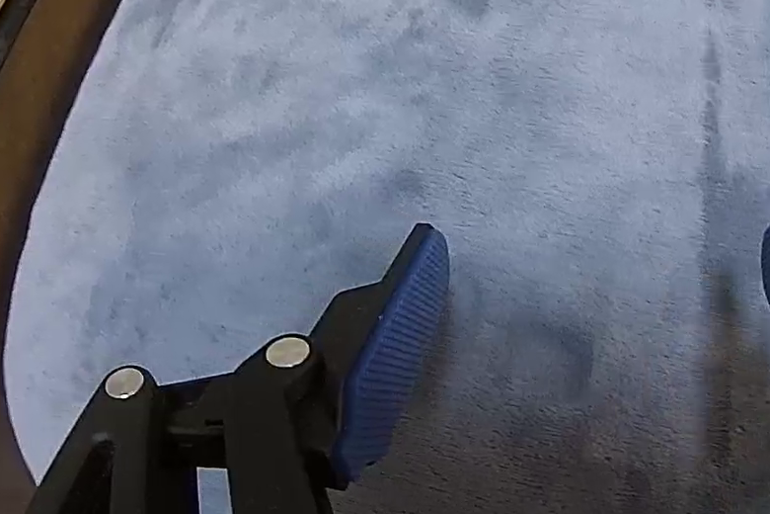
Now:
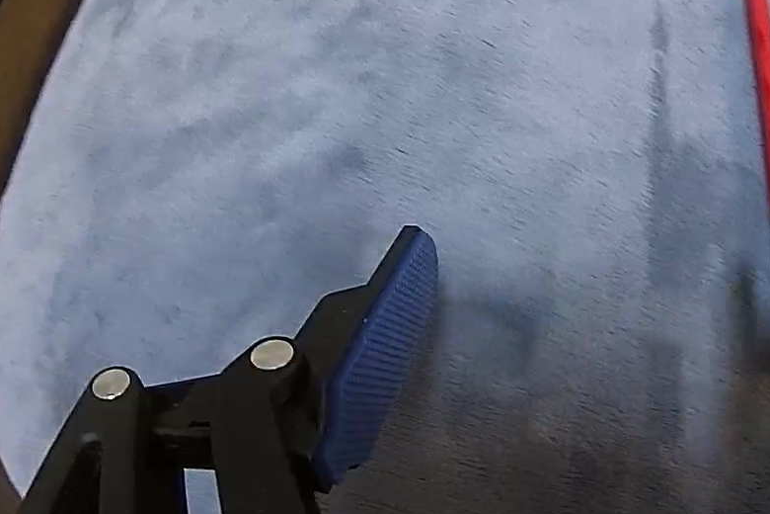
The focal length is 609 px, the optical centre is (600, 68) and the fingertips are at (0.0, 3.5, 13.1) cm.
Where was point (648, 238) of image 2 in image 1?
[701, 265]
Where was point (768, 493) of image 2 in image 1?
out of view
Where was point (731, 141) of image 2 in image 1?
out of view
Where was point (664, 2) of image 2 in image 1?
[716, 32]
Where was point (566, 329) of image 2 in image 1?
[621, 353]
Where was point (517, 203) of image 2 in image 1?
[575, 229]
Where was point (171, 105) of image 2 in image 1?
[214, 120]
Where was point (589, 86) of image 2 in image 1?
[642, 114]
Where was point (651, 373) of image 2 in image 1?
[703, 395]
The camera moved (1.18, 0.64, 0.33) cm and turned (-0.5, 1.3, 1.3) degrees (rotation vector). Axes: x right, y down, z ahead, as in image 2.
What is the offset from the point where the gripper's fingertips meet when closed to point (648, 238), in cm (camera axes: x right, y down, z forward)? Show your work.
Same point in image 1: (701, 265)
Lens distortion: too large to triangulate
Estimated depth ~ 14.8 cm
Right of the camera = (x - centre x) * depth / focal length = (648 - 600) * 14.8 / 609 = 1.2 cm
Down from the camera = (y - centre y) * depth / focal length = (238 - 68) * 14.8 / 609 = 4.1 cm
From the fingertips = (right, down, depth) - fingertips = (1.2, 4.1, 14.8) - (0.0, 3.5, 13.1) = (1.2, 0.6, 1.7) cm
Would closing now pinch that exact spot? maybe
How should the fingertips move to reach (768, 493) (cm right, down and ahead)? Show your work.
Same point in image 1: out of view, so can't triangulate
Estimated depth ~ 11.2 cm
Right of the camera ~ 3.9 cm
Down from the camera ~ 9.8 cm
From the fingertips = (right, down, depth) - fingertips = (3.9, 9.8, 11.2) - (0.0, 3.5, 13.1) = (3.9, 6.3, -1.9) cm
Would closing now pinch that exact spot? no
